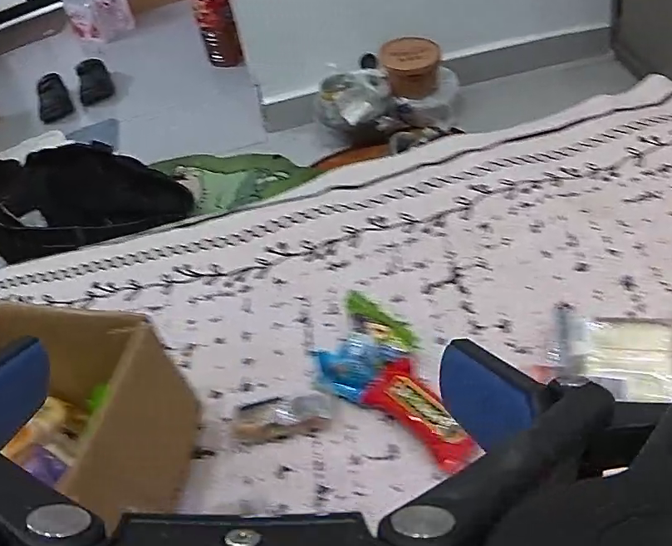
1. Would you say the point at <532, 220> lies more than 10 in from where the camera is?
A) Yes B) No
A)
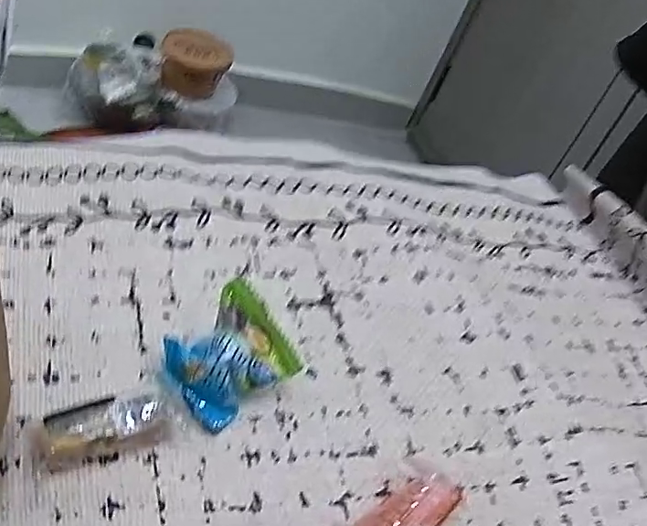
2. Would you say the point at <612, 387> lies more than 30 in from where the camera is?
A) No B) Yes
A)
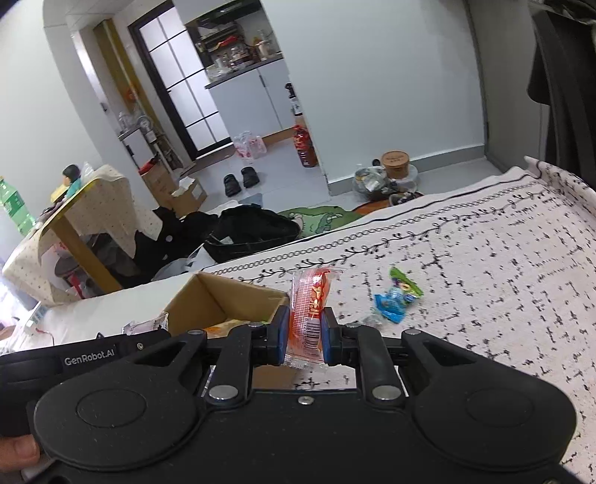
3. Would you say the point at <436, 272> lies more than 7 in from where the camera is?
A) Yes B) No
A)
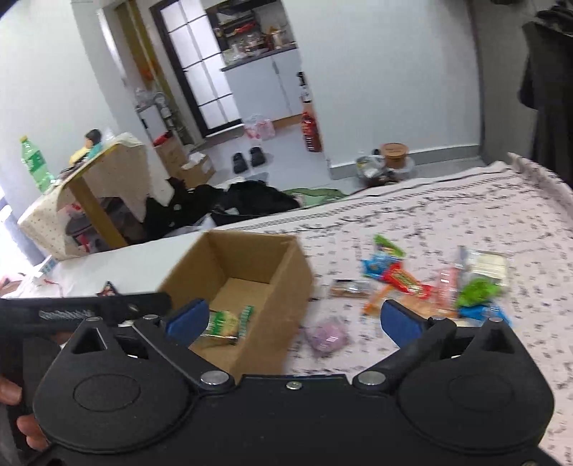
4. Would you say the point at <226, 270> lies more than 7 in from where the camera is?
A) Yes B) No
A)
